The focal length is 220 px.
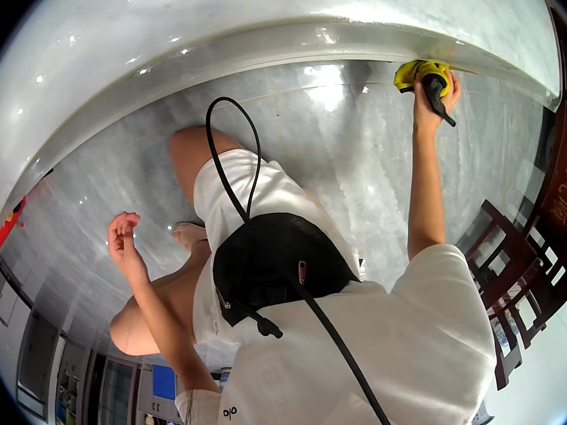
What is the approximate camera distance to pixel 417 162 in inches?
12.54

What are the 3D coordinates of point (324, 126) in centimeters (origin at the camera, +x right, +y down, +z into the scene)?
(10.3, -22.6, 53.2)

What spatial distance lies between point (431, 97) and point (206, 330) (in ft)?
1.938

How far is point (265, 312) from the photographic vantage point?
25.4 cm

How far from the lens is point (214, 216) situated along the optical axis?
1.239 feet

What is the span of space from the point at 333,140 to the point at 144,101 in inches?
18.60

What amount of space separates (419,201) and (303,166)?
1.148 ft

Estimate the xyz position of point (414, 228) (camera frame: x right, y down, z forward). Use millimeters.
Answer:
(226, 27, 328)

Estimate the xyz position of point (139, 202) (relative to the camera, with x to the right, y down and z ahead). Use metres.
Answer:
(-0.488, -0.037, 0.622)

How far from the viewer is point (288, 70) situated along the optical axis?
0.451 meters

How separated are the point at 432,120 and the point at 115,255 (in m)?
0.566

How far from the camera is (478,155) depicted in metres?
0.573

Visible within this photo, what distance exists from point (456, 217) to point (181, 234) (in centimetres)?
111.4

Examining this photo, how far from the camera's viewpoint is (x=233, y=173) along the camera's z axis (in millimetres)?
378

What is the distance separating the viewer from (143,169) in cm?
56.8

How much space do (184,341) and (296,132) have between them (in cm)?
54.5

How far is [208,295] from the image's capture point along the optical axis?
40.2 cm

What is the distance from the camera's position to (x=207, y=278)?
1.384 ft
